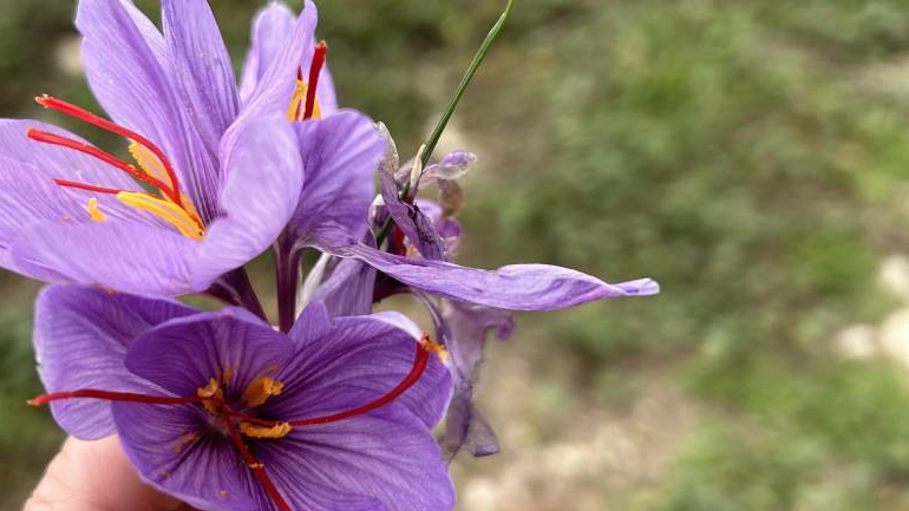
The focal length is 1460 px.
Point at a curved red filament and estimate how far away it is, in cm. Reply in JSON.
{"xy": [102, 157], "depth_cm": 18.1}
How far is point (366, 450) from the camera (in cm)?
17.9
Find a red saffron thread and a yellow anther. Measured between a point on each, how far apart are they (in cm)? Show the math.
Red saffron thread: pixel (113, 130), depth ≈ 17.7 cm
Yellow anther: pixel (163, 211), depth ≈ 17.4 cm
Gap across the image ≈ 1.2 cm
Depth gap = 17.7 − 17.4 = 0.3 cm
Distance = √(gap across the image² + depth gap²) = √(1.2² + 0.3²) = 1.2 cm
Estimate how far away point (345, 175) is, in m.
0.162
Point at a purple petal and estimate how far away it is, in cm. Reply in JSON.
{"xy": [490, 282], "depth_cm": 16.7}
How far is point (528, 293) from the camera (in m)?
0.166
